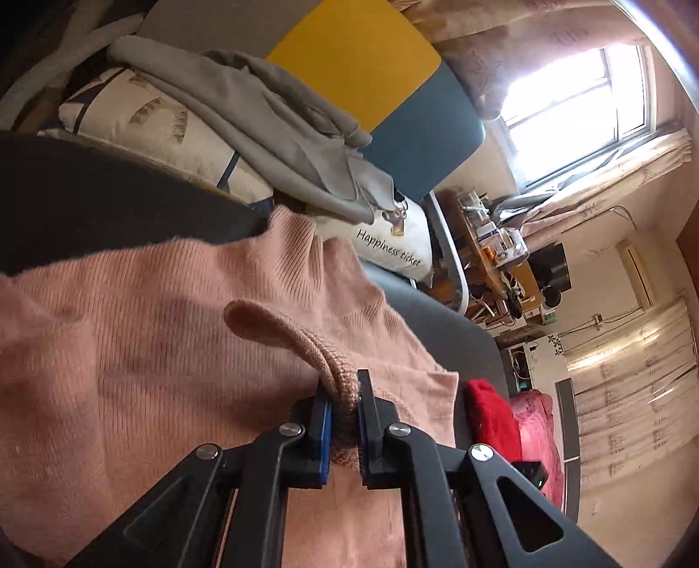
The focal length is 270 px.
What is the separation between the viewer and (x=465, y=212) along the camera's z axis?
1.280 metres

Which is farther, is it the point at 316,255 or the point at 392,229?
the point at 392,229

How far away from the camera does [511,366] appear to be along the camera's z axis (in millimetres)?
2409

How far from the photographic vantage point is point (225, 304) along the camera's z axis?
0.656 ft

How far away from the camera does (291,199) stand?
1.794 ft

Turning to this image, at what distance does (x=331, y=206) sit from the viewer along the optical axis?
55.9 cm

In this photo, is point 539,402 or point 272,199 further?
point 539,402

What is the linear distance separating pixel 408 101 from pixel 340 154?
0.959ft

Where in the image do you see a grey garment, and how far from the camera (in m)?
[262,122], 0.432 m

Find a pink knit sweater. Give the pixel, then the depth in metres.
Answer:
(153, 350), 0.148 metres

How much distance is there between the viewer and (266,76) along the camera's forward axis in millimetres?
431

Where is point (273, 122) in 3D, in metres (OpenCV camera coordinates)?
(-0.153, -0.368, 0.448)

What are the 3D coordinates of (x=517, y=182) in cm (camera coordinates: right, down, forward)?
(106.8, -73.7, 130.3)

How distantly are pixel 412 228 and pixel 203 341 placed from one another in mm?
751

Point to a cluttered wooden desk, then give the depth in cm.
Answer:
[494, 245], 129.7 cm

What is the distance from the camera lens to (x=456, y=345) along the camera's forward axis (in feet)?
1.858

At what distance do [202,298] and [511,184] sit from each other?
172.4 cm

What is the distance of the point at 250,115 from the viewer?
1.350 feet

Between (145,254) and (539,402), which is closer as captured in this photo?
(145,254)

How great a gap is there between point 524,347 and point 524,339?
141 mm
